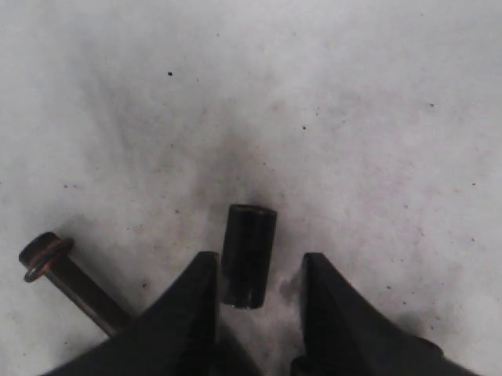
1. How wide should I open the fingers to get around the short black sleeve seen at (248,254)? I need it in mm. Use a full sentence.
The estimated width of the short black sleeve seen at (248,254) is 17 mm.
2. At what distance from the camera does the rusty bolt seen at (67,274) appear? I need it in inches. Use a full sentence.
Relative to the camera, the rusty bolt seen at (67,274) sits at a depth of 6 in.
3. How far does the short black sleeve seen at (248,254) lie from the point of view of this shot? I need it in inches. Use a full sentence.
Along the camera's viewing axis, the short black sleeve seen at (248,254) is 5 in out.
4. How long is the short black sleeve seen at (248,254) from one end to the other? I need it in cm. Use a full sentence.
At its longest, the short black sleeve seen at (248,254) measures roughly 4 cm.
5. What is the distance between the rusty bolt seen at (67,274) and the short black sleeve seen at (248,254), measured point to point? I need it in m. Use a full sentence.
The distance separating the rusty bolt seen at (67,274) and the short black sleeve seen at (248,254) is roughly 0.07 m.
